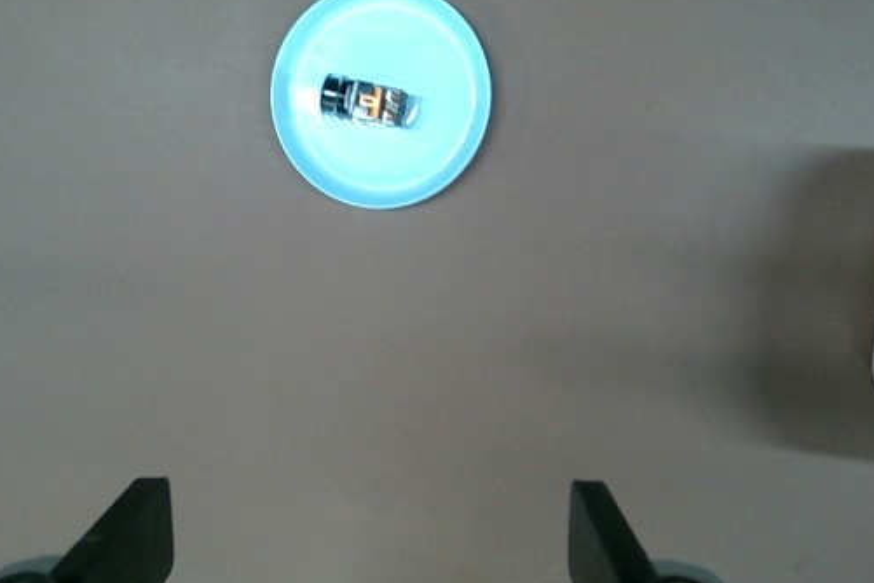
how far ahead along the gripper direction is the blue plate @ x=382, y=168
0.427 meters.

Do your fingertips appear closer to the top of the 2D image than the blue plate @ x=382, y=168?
No.

